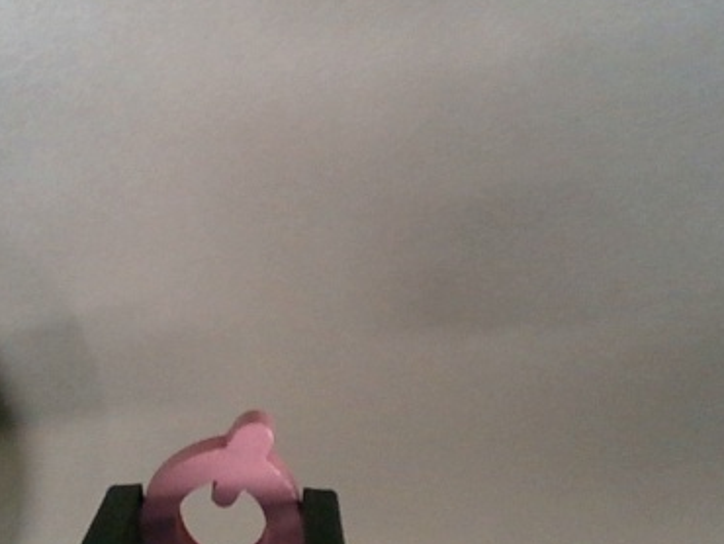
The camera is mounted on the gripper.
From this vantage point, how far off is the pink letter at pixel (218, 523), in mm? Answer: 291 mm
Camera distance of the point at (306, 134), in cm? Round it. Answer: 24 cm
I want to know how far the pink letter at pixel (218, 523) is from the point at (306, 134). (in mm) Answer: 156 mm
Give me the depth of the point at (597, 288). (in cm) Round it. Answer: 27 cm
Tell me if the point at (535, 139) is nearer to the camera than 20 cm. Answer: Nope
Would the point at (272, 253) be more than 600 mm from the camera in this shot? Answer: Nope
